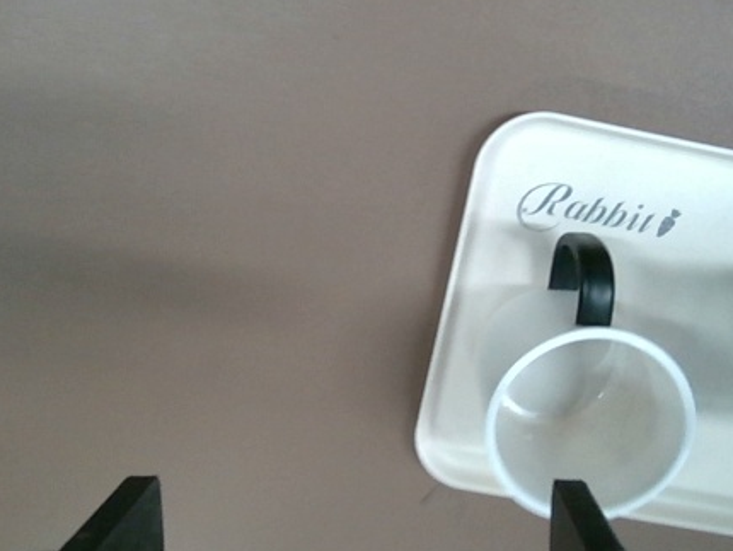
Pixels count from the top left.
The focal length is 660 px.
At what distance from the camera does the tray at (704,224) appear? 362 millimeters.
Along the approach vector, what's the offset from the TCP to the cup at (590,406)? 218 millimeters.
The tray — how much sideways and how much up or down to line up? 179 millimeters to the right; 67 millimeters up.
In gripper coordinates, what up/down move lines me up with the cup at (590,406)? 40 millimeters down.
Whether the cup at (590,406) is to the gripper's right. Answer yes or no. Yes.
